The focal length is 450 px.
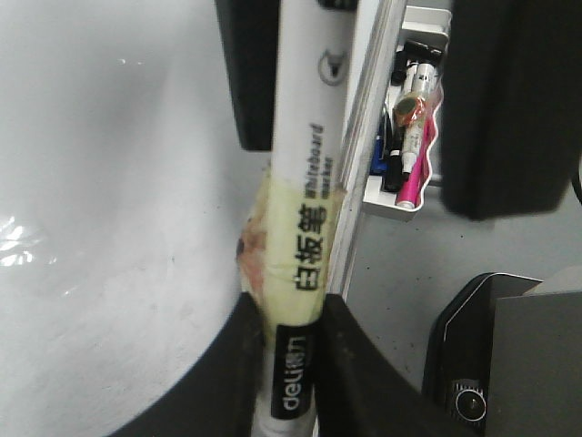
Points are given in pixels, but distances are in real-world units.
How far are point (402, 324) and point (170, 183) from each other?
3.278 ft

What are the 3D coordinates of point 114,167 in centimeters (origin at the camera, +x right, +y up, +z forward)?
(-5.8, 1.1, 14.8)

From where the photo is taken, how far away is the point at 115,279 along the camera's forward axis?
0.474ft

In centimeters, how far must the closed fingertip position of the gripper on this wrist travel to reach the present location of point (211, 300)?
5.7

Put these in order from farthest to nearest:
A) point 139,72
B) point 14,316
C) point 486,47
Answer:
point 139,72 > point 14,316 > point 486,47

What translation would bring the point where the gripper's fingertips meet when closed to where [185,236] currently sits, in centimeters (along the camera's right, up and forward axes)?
(-3.8, 2.0, 4.5)

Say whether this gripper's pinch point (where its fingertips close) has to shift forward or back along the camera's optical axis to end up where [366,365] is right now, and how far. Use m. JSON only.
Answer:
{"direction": "back", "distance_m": 0.035}

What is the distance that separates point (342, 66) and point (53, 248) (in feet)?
0.34

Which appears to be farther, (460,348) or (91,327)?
(460,348)

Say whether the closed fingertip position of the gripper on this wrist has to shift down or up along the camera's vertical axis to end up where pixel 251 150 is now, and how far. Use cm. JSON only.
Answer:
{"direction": "up", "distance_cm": 4.6}

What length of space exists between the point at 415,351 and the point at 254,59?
3.428 ft

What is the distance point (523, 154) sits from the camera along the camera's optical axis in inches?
2.66

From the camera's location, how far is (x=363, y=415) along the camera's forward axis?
66 millimetres

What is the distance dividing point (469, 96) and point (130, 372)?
0.13 meters

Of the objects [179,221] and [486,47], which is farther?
[179,221]

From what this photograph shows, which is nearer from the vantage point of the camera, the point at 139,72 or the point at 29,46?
the point at 29,46

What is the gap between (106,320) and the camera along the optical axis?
0.14m

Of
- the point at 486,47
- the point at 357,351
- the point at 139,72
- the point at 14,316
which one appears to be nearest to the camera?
the point at 486,47

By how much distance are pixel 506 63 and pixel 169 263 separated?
0.413 ft

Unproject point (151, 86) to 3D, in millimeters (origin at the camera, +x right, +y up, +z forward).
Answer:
(-50, 40, 160)

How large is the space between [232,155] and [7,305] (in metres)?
0.09

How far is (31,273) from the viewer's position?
130 millimetres

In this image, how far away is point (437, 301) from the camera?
1.08 meters

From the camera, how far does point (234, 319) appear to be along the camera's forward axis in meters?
0.10

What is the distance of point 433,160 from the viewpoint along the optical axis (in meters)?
0.42

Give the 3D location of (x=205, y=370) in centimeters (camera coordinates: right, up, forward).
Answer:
(-1.5, -2.9, 7.8)

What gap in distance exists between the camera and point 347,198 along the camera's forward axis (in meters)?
0.22
